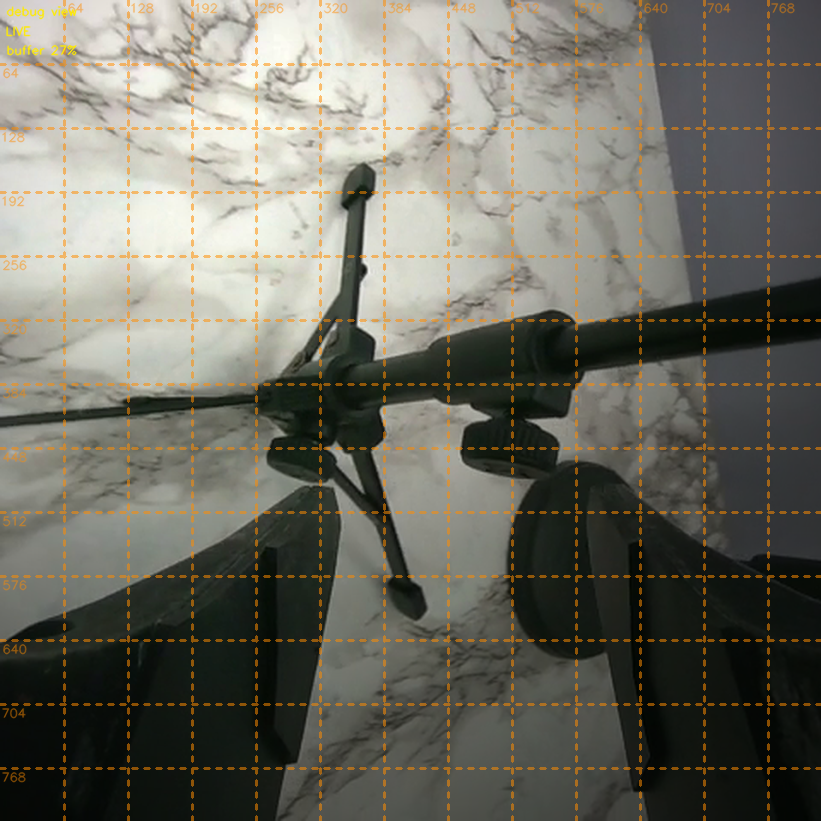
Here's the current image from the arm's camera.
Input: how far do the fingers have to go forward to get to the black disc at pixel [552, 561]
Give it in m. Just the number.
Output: 0.087
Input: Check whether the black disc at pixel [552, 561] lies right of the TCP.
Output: yes
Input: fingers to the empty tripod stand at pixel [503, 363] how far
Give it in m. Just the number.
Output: 0.032
